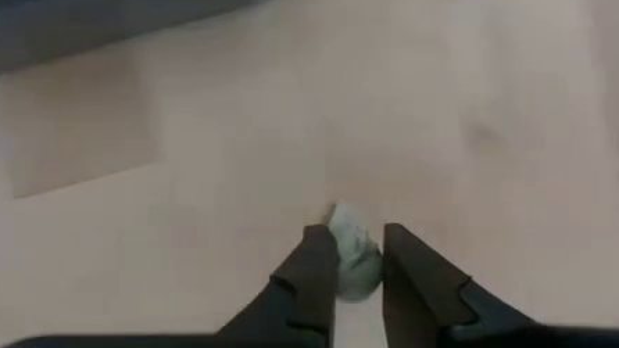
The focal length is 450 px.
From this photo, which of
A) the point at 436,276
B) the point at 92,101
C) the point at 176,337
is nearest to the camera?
the point at 176,337

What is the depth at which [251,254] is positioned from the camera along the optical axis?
0.472 feet

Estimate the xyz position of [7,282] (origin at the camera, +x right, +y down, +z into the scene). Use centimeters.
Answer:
(-9.5, 3.4, 14.0)

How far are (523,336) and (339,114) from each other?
0.102 metres

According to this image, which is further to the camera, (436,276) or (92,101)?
(92,101)

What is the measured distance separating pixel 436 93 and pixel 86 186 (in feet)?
0.379

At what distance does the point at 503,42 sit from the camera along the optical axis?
0.480 feet

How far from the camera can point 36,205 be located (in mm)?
140

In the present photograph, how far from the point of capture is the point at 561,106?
0.148m

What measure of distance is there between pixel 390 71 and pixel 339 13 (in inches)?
0.98

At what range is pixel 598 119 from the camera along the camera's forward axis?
0.149 metres

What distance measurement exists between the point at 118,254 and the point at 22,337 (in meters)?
0.040

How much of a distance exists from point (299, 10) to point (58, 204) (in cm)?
9.8

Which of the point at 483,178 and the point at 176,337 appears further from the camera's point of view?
the point at 483,178

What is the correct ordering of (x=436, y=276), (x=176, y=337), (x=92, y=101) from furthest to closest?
1. (x=92, y=101)
2. (x=436, y=276)
3. (x=176, y=337)

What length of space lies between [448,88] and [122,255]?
0.385 ft

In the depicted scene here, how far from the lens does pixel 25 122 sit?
13.9cm

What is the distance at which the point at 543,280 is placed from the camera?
149 mm

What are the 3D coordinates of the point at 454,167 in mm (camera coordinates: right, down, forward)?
(47, -2, 146)

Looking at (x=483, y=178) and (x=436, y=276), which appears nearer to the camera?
(x=436, y=276)

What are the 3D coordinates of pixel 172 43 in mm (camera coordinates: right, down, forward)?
(-43, -41, 139)

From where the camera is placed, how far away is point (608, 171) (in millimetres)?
149

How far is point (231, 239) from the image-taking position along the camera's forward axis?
5.64 inches
